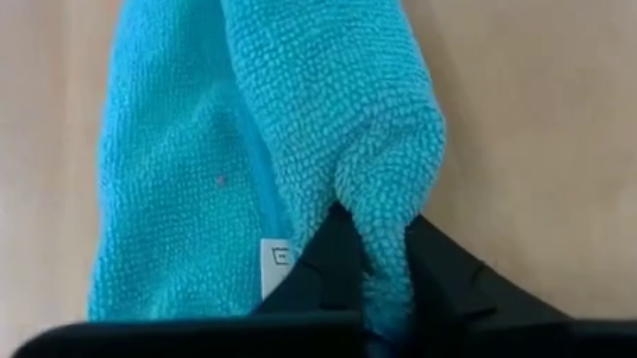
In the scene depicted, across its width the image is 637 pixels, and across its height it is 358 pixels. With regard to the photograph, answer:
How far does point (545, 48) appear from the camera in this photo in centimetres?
11.0

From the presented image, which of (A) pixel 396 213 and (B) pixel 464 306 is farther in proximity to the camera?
(A) pixel 396 213

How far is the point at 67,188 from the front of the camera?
0.16 metres

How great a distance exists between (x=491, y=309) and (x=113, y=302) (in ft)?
0.33

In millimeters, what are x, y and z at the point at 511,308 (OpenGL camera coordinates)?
(26, -18, -62)

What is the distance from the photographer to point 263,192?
12.6 centimetres

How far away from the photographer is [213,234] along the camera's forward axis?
0.13 meters

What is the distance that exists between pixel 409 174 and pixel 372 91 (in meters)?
0.02

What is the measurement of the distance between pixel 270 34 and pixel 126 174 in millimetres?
59

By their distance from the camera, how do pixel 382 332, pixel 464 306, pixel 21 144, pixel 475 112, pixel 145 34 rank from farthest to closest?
pixel 21 144
pixel 145 34
pixel 475 112
pixel 382 332
pixel 464 306

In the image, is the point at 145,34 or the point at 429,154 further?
the point at 145,34

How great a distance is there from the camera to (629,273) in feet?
0.31

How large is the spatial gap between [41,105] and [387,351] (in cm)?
15.7

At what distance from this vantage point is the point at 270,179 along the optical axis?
4.86 inches

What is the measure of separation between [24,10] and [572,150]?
8.43 inches

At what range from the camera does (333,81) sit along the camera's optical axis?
4.27 inches

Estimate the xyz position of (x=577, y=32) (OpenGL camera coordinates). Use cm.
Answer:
(6.5, 3.6, -10.8)

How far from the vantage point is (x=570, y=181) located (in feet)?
0.33

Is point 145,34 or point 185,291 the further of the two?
point 145,34

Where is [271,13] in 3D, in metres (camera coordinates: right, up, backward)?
(-0.012, 0.043, -0.116)

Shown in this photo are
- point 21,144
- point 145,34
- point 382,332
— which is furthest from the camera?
point 21,144

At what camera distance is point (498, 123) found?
0.361ft

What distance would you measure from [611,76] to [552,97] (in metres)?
0.01
